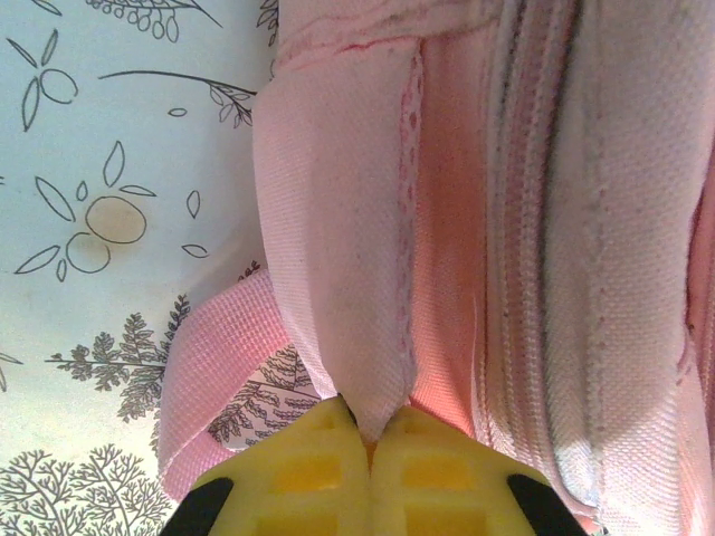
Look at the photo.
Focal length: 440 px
1. How far from the camera would you say the pink strap @ (212, 357) is in cm? A rough figure will do. Say it as you would aloud.
Eleven centimetres.
2. From where this photo was taken, how far away is the spot at (426, 310) in cm? A rough figure will do. Say it as you would aloud.
Nine centimetres.
3. Compare the spot at (248, 323) with the spot at (46, 80): which one is closer to the camera?
The spot at (46, 80).
4. Which one is closer to the lens, the spot at (362, 49) or the spot at (144, 164), in this image?
The spot at (362, 49).
